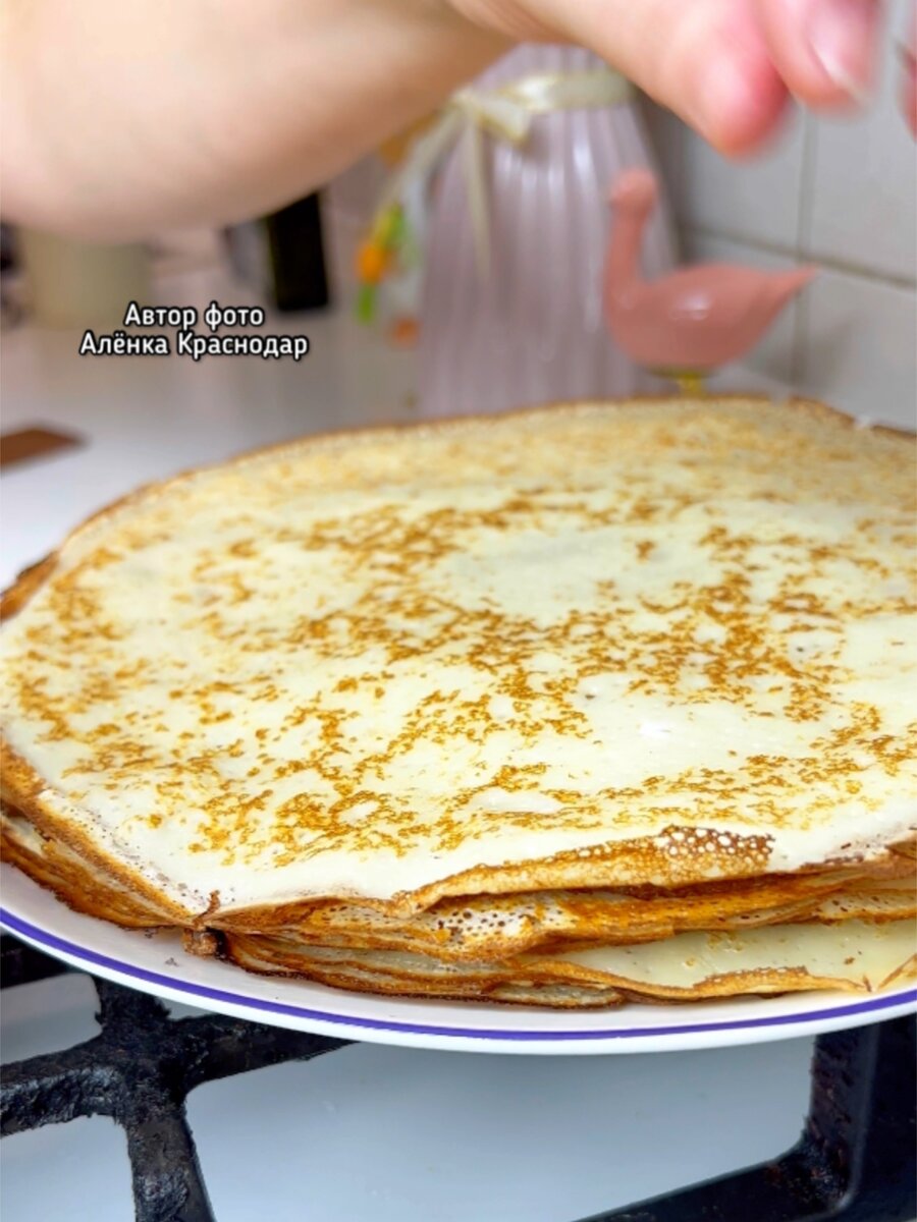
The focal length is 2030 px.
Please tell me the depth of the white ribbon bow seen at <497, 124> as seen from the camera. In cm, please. Approximately 91.2cm.
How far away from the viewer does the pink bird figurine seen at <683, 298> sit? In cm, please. Approximately 84.7cm.
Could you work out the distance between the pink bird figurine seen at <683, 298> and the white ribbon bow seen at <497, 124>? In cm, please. Approximately 13.3cm.
